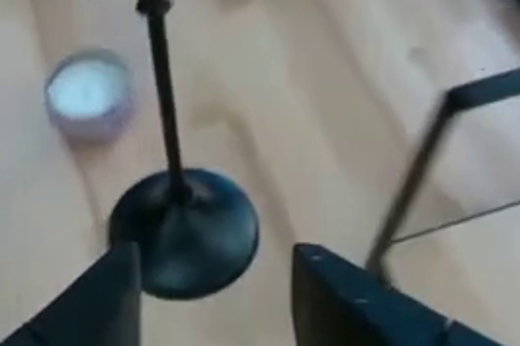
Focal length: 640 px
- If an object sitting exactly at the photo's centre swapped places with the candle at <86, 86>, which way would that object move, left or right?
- Left.
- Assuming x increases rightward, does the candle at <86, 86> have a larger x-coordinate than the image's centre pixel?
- No.
